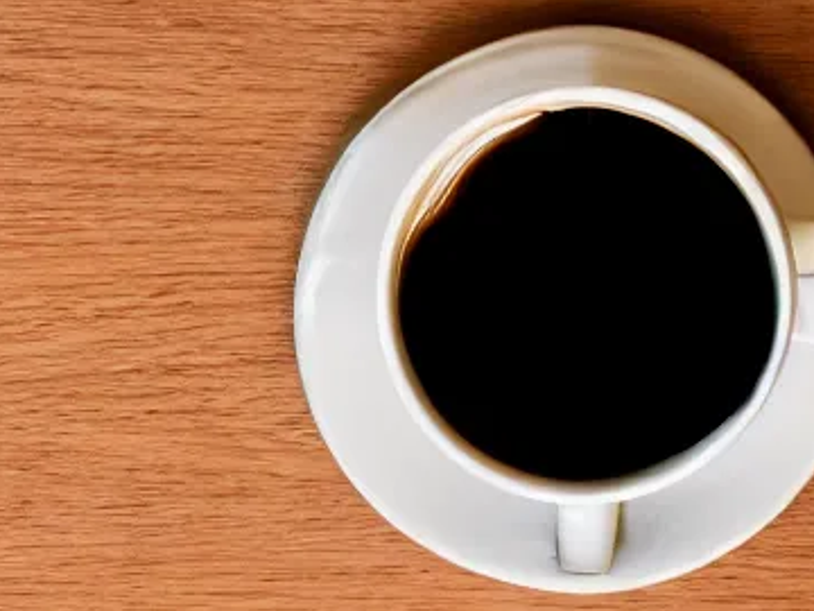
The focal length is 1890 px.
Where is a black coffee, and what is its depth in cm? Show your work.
Location: (589, 297)
Edge pixels: (421, 383), (751, 216)
Apparent span = √((751 - 421)² + (383 - 216)²) = 370 px
True span ≈ 9.0 cm
Depth = focal length × true span / apparent span = 1890 × 9.0 / 370 = 46.0 cm
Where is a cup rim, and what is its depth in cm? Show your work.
Location: (401, 241)
Edge pixels: (469, 467), (695, 118)
Apparent span = √((695 - 469)² + (467 - 118)²) = 416 px
True span ≈ 9.5 cm
Depth = focal length × true span / apparent span = 1890 × 9.5 / 416 = 43.2 cm
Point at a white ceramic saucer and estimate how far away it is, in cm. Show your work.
Location: (408, 449)
Edge pixels: (430, 73), (661, 580)
Apparent span = √((661 - 430)² + (580 - 73)²) = 557 px
True span ≈ 14.4 cm
Depth = focal length × true span / apparent span = 1890 × 14.4 / 557 = 48.9 cm
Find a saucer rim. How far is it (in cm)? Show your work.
Location: (787, 379)
Edge pixels: (575, 26), (575, 591)
Apparent span = 591 - 26 = 565 px
True span ≈ 14.5 cm
Depth = focal length × true span / apparent span = 1890 × 14.5 / 565 = 48.5 cm
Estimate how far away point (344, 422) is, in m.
0.494
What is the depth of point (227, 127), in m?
0.507
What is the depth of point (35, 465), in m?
0.520
